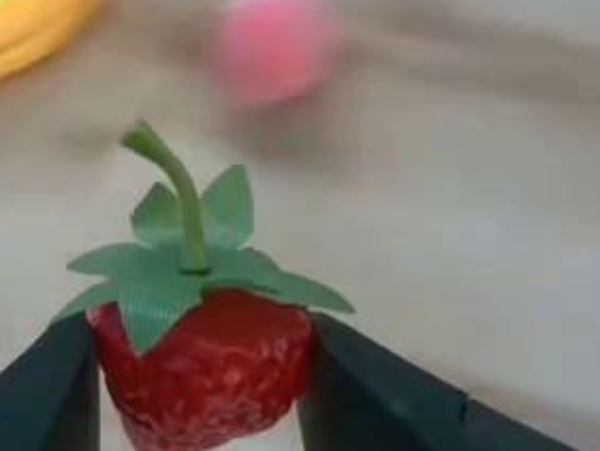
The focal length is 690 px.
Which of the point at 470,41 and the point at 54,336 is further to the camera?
the point at 470,41

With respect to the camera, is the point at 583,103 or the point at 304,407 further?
the point at 583,103

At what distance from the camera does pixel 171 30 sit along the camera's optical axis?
22.1cm

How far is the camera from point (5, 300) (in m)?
0.217

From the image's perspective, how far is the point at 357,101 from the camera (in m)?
0.218

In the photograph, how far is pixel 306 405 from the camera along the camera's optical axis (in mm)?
101

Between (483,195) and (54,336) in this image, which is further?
(483,195)

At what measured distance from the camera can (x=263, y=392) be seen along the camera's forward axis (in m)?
0.095

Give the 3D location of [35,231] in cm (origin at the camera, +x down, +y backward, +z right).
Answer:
(0.2, -21.8, -8.7)

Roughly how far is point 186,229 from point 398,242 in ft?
0.379

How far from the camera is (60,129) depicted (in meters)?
0.220

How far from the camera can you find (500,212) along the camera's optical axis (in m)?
0.215

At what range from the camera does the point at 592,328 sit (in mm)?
212

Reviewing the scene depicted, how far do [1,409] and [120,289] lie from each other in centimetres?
3.4

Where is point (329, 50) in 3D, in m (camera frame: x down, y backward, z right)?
(-0.053, -0.219, 0.008)

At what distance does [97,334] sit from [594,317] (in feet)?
0.525

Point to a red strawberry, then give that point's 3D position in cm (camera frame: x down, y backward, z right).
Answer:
(199, 366), at (1.8, -9.1, -1.3)

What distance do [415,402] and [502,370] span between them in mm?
141
